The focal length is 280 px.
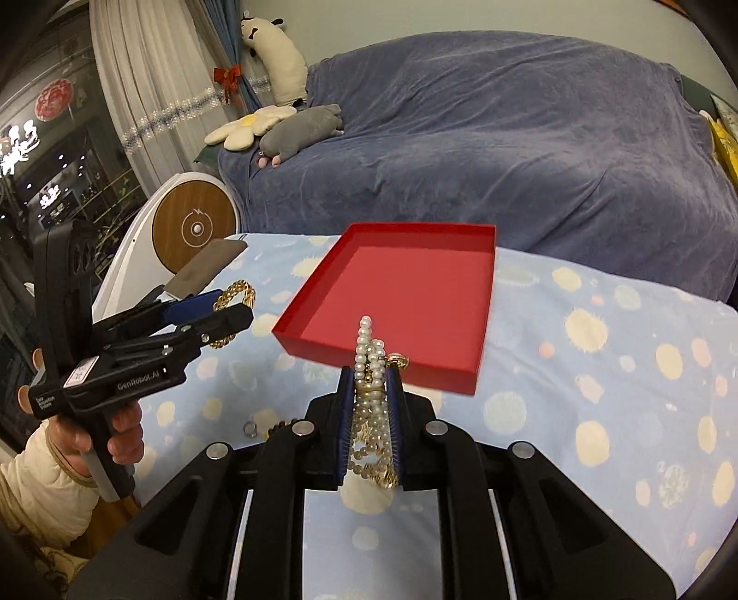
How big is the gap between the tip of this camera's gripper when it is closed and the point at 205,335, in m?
0.103

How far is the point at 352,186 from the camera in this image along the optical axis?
93.6cm

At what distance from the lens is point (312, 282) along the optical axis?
395 millimetres

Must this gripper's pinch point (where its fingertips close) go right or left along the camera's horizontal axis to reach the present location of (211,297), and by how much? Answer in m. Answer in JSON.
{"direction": "left", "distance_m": 0.133}

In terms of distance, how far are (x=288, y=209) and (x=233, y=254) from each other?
1.941ft

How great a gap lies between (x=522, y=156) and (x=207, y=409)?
932 mm

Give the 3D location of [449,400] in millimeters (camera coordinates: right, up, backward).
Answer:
(81, -102, -267)

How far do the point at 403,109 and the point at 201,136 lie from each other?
3.834 feet

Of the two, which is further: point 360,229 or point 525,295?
point 360,229

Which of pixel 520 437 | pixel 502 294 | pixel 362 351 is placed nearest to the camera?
pixel 362 351

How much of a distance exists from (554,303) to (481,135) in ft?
2.548

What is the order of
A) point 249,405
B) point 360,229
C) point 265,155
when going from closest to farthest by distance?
point 249,405 < point 360,229 < point 265,155

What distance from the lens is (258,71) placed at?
1.417 meters

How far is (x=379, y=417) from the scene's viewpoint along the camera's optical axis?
0.125 meters

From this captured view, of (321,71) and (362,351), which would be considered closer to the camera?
(362,351)

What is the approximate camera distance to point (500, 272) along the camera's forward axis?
373 mm

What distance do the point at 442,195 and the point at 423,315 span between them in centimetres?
57.2

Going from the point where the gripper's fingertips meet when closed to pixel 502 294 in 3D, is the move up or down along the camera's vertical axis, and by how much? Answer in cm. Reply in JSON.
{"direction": "up", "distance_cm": 4.4}

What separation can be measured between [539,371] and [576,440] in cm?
8.8

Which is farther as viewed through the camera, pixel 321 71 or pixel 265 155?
pixel 321 71

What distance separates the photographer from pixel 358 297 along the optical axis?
0.407 m

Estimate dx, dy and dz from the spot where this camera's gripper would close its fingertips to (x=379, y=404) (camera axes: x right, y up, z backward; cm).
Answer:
(0.4, -1.2, 0.3)

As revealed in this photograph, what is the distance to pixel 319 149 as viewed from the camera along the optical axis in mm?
1090

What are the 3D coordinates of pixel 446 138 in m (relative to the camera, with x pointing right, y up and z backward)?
(0.271, 0.563, -0.855)

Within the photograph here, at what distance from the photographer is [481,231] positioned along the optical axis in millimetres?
384

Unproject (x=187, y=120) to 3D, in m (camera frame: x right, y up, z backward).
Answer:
(-1.051, 1.031, -1.141)

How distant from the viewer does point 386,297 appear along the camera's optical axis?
0.395 metres
